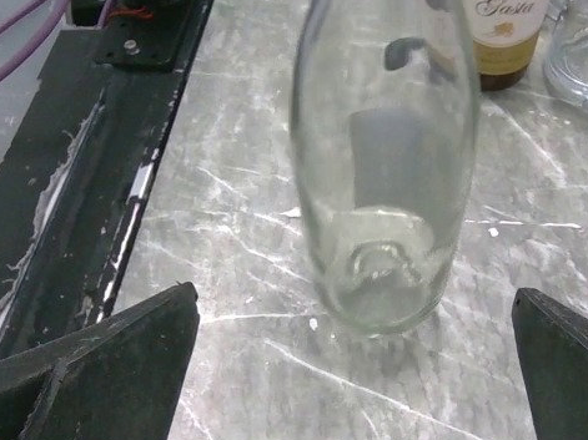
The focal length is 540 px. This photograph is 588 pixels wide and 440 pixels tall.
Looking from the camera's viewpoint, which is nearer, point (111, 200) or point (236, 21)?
point (111, 200)

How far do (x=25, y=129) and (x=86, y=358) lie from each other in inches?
16.69

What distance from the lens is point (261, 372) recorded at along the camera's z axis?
339mm

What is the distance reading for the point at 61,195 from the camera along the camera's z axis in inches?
17.03

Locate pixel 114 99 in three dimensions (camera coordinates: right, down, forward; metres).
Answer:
(-0.149, -0.102, 0.486)

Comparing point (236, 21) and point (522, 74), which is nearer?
point (522, 74)

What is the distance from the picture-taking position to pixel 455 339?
1.090 ft

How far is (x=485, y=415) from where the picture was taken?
12.00 inches

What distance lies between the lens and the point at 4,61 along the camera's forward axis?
0.525m

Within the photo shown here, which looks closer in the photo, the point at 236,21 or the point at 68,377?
the point at 68,377

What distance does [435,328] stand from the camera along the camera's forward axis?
338 millimetres

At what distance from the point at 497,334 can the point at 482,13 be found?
233 mm

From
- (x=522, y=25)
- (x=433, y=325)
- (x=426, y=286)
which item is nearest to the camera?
(x=426, y=286)

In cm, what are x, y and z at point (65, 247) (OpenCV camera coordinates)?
(-15.9, 2.0, 40.8)

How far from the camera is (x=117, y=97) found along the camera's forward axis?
0.485 metres

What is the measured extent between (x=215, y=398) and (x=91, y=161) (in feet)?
0.721

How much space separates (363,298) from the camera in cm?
31.1

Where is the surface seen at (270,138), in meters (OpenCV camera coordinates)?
(-0.017, -0.065, 0.444)

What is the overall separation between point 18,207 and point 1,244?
32mm

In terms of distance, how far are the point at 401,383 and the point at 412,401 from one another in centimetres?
1.3

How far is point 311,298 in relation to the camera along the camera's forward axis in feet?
1.186

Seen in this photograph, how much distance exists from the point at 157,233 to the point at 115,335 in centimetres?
30.1

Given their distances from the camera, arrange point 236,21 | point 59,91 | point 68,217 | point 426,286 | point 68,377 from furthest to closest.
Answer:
point 236,21
point 59,91
point 68,217
point 426,286
point 68,377
